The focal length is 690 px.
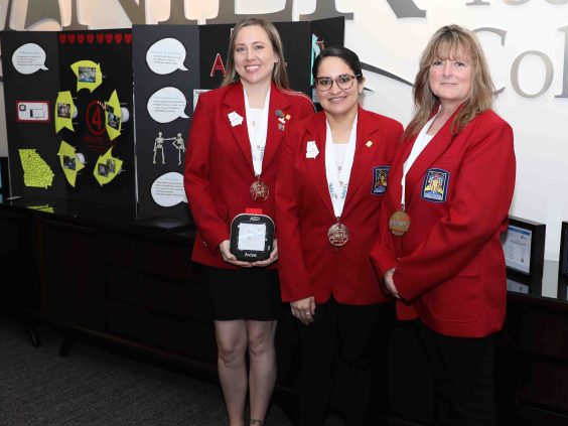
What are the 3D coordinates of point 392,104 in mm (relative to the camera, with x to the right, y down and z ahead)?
(485, -488, 3045)

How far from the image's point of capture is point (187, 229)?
10.4ft

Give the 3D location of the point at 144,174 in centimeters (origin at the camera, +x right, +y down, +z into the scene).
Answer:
(-65, -18, 334)

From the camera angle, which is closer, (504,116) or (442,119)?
(442,119)

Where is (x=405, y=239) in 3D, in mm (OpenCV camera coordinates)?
(371, 80, 2084)

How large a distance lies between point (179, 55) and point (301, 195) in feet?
4.15

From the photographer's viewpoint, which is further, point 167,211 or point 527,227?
point 167,211

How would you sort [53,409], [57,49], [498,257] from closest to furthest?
1. [498,257]
2. [53,409]
3. [57,49]

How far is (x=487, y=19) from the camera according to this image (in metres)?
2.71

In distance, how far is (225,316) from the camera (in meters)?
2.56

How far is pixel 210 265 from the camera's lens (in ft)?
8.37

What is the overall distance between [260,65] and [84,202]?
5.89 feet

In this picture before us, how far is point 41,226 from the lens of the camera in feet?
12.2

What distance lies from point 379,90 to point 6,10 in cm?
285

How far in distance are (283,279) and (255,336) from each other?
397mm

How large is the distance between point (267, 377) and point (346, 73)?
1.18 m

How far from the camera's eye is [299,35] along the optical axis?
2.85m

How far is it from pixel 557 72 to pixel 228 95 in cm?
127

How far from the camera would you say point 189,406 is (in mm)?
3154

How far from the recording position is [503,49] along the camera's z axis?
2698 millimetres

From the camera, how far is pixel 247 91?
8.14ft

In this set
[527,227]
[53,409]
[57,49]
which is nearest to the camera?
[527,227]
